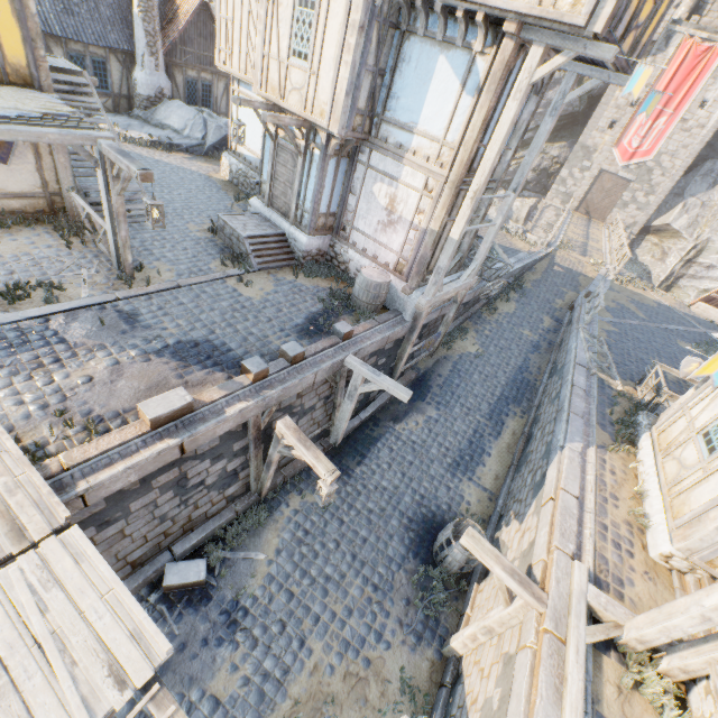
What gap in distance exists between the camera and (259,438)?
785cm

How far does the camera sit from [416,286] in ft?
34.6

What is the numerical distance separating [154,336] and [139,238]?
182 inches

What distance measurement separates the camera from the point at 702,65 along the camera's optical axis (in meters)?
27.8

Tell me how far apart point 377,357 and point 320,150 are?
6050mm

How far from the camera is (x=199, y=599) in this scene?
7160 mm

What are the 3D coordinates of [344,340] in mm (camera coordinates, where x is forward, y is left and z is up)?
(9219, 360, 475)

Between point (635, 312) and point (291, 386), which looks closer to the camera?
point (291, 386)

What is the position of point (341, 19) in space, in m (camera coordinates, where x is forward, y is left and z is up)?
(8.17, 0.40, 7.72)

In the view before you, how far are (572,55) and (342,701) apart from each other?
41.4 ft

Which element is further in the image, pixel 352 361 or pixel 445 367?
pixel 445 367

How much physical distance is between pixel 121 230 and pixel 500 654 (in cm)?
1116

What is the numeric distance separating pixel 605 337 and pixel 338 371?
37.5ft

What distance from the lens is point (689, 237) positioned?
1256 inches

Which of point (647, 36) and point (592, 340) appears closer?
point (647, 36)

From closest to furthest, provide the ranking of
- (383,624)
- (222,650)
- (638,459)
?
(222,650) < (383,624) < (638,459)

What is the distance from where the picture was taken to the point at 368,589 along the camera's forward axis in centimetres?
811

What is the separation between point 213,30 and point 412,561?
85.7 feet

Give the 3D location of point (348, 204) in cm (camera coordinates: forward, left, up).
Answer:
(1117, 33, 480)

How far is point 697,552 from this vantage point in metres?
6.39

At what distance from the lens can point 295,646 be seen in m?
7.00

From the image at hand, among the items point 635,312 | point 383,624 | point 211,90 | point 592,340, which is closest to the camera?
point 383,624

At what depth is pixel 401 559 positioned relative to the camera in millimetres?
8812
